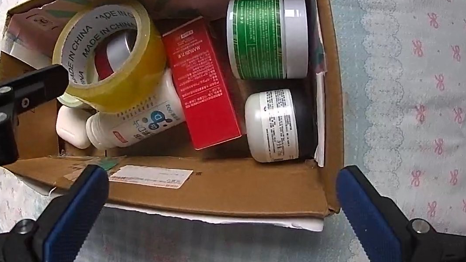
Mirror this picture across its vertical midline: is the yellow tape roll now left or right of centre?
right

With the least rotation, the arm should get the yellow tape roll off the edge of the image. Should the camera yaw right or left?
right

